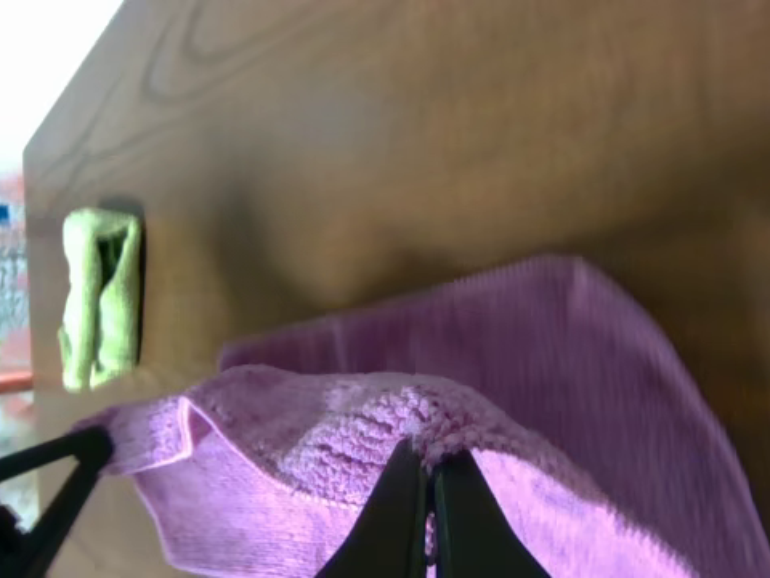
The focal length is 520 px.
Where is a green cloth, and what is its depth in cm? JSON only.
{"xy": [101, 233], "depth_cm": 44.2}
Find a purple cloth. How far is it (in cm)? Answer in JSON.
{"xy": [533, 331], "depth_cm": 18.2}
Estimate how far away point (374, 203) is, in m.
0.240
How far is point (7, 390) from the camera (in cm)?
92.7
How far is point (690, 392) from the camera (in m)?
0.149
